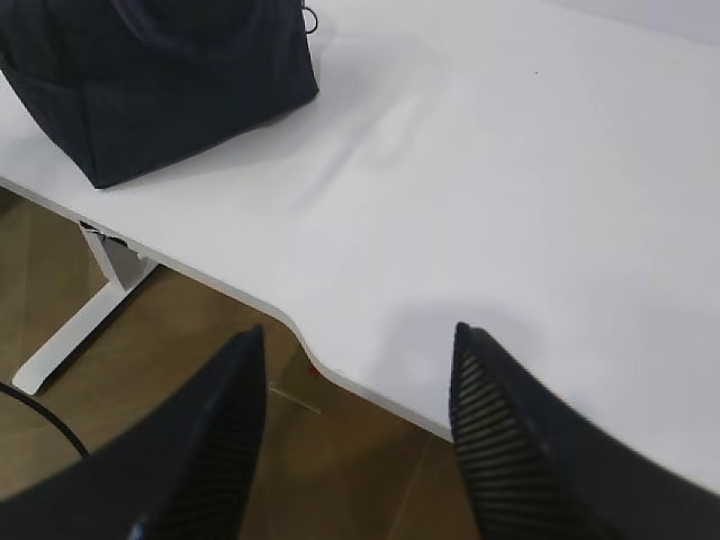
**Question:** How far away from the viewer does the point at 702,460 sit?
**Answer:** around 34.1cm

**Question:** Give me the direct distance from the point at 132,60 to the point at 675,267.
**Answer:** around 43.7cm

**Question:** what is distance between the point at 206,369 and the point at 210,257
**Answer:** around 33.7cm

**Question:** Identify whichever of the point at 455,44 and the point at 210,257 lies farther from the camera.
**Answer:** the point at 455,44

